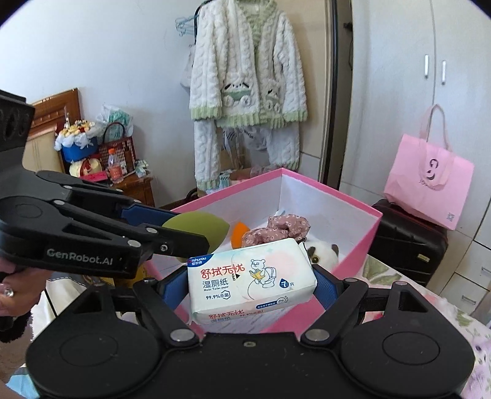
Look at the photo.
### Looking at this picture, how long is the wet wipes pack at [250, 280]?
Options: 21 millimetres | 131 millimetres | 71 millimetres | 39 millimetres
71 millimetres

